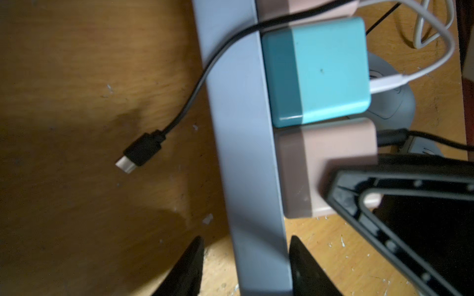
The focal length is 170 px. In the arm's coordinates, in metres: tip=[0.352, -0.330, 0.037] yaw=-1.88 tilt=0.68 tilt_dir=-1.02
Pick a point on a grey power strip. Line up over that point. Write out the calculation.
Grey power strip: at (244, 154)
Spot straight below the gripper: (243, 243)
Gap right in the picture ≈ -0.011 m
Gap up in the picture ≈ 0.048 m
Picture right, in the arm's axes = (cos(yaw), sin(yaw)) = (cos(-1.88), sin(-1.88)) = (-0.304, -0.953)
Picture up, in the arm's axes = (-sin(yaw), cos(yaw)) = (0.953, -0.304)
Move = gap right × picture right + gap up × picture up = -0.011 × (-0.304, -0.953) + 0.048 × (0.953, -0.304) = (0.049, -0.004) m
Target = tip + move = (0.352, -0.330) + (0.049, -0.004) = (0.401, -0.334) m
Length of the move = √(0.049² + (-0.004)²) = 0.049 m
Lined up before the move (within 0.02 m)? 0.049 ≥ 0.02, so no
